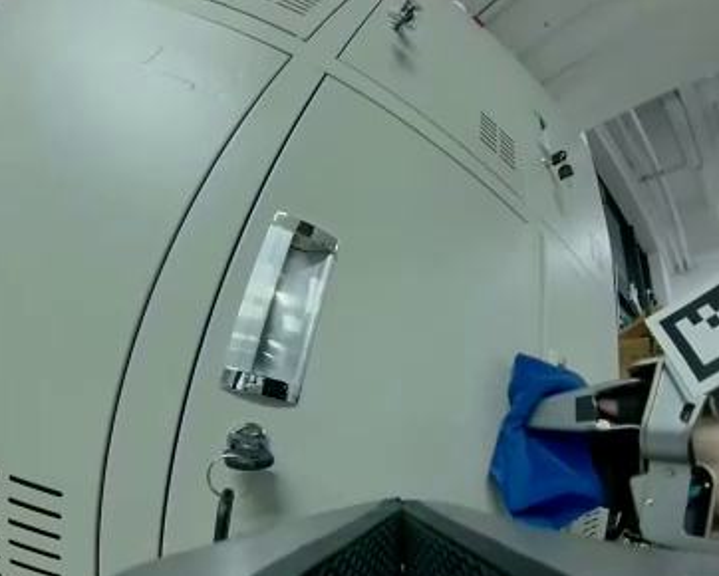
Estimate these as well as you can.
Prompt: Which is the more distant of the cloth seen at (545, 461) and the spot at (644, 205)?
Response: The spot at (644, 205).

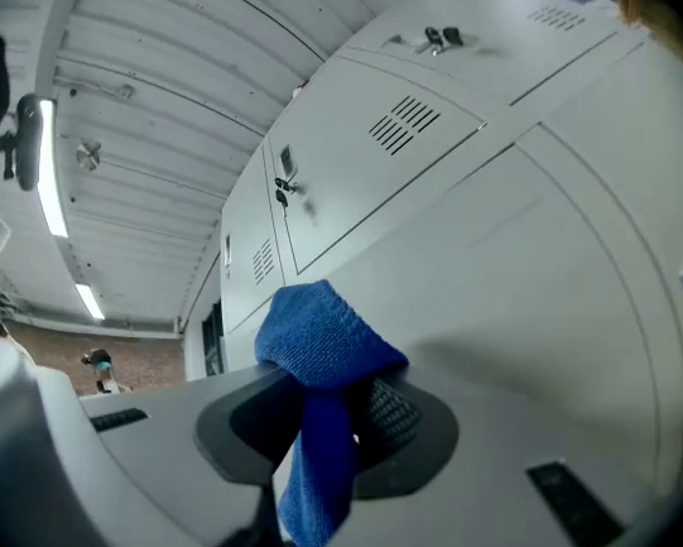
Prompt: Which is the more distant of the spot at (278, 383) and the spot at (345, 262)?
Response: The spot at (345, 262).

